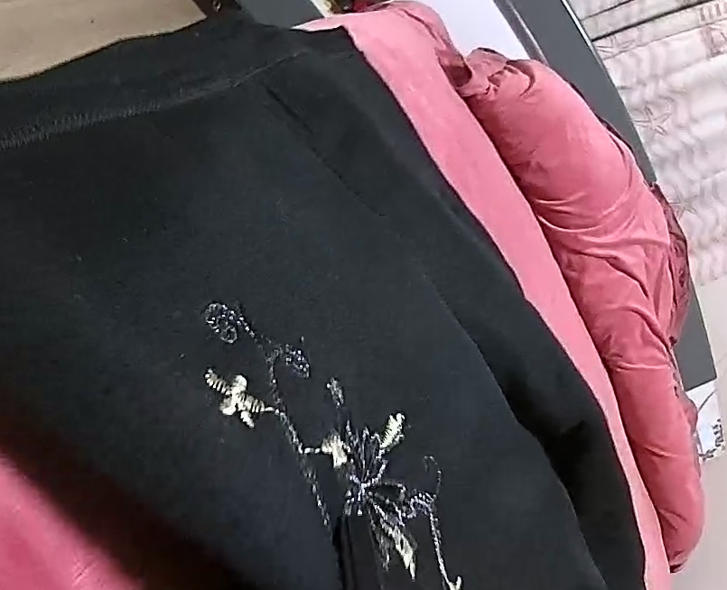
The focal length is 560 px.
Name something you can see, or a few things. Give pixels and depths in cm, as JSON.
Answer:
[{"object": "bunched pink duvet", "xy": [604, 240], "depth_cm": 113.8}]

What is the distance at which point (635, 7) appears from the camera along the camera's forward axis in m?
1.508

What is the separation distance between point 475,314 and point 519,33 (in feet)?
5.334

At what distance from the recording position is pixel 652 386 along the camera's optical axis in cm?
124.4

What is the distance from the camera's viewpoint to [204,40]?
0.770ft

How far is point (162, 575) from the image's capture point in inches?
4.02

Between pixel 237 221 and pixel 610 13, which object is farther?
pixel 610 13

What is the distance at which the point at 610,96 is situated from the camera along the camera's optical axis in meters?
1.647

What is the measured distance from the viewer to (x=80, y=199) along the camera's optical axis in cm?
13.2

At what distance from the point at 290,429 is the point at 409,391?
0.227 ft

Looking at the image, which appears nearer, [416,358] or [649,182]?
[416,358]

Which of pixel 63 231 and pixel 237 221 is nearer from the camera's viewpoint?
pixel 63 231

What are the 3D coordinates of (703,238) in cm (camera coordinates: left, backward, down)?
(-132.2, -187.4, -26.7)

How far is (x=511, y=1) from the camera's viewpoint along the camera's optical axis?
1544mm

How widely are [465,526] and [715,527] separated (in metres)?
2.612

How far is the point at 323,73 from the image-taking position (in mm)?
293

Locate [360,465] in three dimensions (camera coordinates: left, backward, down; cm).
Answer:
(0.1, -16.3, 5.2)

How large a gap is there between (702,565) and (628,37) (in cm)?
214.2
